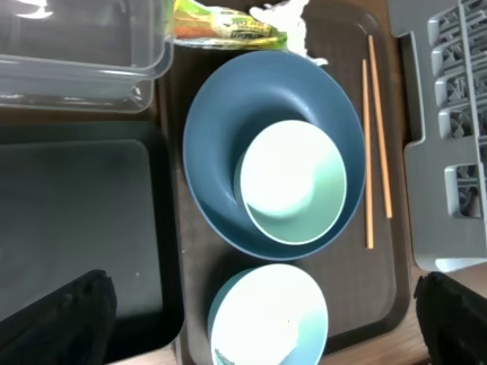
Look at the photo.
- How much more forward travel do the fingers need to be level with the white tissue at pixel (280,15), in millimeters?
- Roughly 337 mm.
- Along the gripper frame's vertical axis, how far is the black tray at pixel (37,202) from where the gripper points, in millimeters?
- It's 87 mm down in the gripper's frame.
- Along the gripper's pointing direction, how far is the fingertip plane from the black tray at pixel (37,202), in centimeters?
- 17.9 cm from the fingertips.
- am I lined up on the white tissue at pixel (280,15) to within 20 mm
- No
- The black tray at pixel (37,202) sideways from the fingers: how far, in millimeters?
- Maybe 183 mm left.
